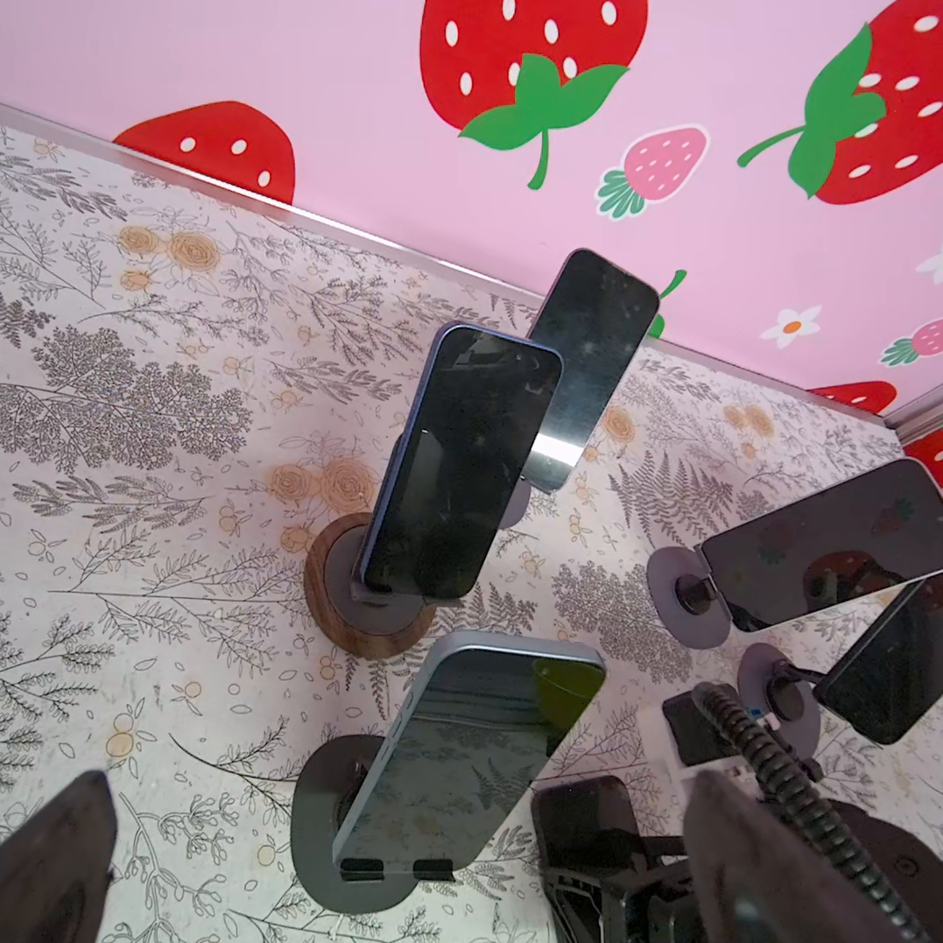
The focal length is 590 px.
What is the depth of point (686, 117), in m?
0.50
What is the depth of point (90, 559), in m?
0.34
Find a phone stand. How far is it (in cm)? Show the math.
Position in the image: (378, 628)
Opposite edges: (320, 533), (400, 653)
Apparent size = sqrt((400 - 320)^2 + (653 - 533)^2) = 144 px
Actual size ≈ 9.0 cm
Depth = focal length * actual size / apparent size = 590 * 9.0 / 144 = 36.9 cm
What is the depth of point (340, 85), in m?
0.48
